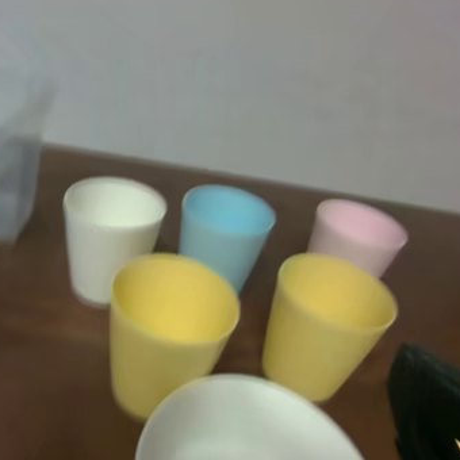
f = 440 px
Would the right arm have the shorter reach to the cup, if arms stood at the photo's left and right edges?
yes
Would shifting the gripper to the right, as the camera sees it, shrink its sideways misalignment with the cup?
yes
